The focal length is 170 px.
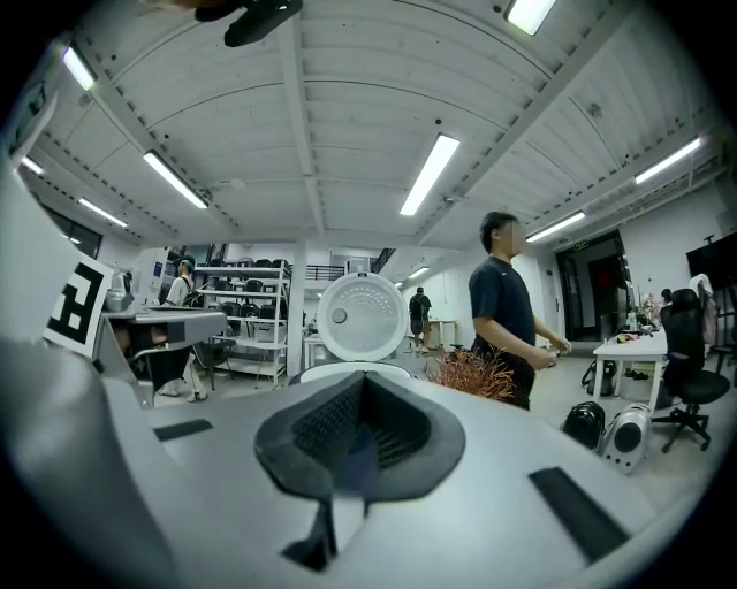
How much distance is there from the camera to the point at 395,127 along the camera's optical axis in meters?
1.340

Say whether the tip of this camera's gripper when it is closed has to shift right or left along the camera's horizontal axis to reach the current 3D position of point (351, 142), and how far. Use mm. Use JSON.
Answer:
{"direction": "left", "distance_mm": 166}

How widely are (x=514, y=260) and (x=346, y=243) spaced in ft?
11.341

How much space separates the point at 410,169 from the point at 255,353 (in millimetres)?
4020

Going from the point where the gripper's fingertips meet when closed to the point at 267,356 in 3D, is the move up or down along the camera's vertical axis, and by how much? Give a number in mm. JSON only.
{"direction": "down", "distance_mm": 1198}

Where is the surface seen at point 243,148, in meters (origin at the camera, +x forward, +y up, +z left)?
(1.419, 1.610, 1.436)

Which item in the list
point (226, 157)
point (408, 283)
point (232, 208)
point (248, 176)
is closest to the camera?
point (226, 157)

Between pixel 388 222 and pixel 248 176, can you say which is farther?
pixel 388 222

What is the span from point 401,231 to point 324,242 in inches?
62.70

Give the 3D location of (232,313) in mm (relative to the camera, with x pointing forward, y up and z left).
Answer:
(2529, -439, 2336)

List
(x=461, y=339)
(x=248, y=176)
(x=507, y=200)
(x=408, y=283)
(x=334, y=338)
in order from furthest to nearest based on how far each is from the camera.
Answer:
(x=408, y=283) → (x=461, y=339) → (x=507, y=200) → (x=248, y=176) → (x=334, y=338)

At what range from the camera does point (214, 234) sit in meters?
3.047

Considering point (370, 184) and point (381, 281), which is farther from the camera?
point (370, 184)

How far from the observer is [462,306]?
12.225 ft

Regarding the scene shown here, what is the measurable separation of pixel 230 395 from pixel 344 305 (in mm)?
2403

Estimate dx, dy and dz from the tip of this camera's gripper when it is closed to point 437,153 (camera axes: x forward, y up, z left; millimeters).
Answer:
(1127, 1229, -610)

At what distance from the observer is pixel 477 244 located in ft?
10.878

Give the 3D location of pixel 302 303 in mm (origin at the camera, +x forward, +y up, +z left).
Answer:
(3108, -281, 1220)

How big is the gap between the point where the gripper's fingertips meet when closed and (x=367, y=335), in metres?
0.397

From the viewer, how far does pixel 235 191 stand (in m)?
2.100

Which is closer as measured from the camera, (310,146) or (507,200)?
(310,146)

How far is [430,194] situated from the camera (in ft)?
7.612

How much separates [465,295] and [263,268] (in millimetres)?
4135

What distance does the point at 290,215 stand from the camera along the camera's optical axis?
113.63 inches

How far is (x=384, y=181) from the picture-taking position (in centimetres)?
210.4

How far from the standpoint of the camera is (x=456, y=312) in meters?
3.924

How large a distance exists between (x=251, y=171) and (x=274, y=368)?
285.1cm
